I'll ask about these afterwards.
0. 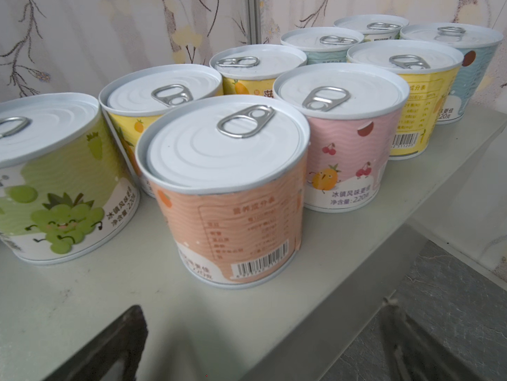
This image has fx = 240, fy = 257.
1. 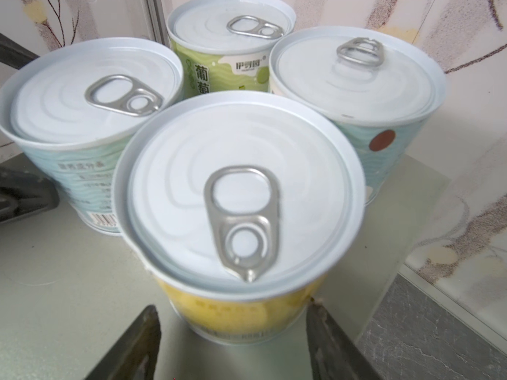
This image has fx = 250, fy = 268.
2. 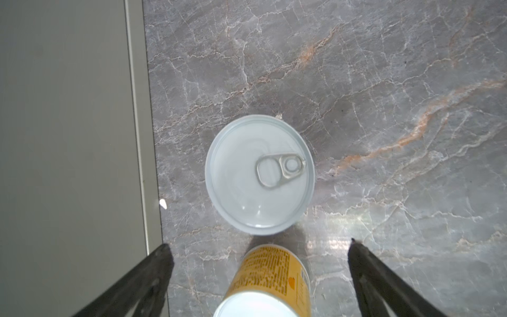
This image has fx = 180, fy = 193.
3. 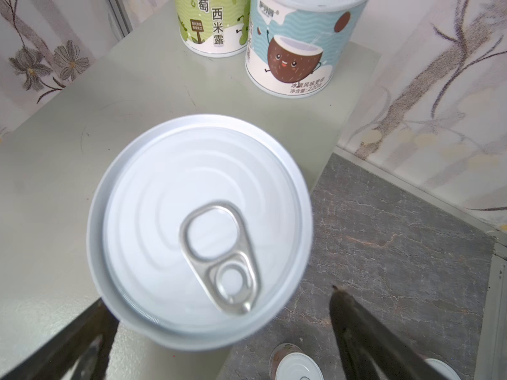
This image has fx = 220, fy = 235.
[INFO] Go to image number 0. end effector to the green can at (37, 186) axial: 35 mm.
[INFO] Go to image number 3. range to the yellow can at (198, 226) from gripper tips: 40 mm.
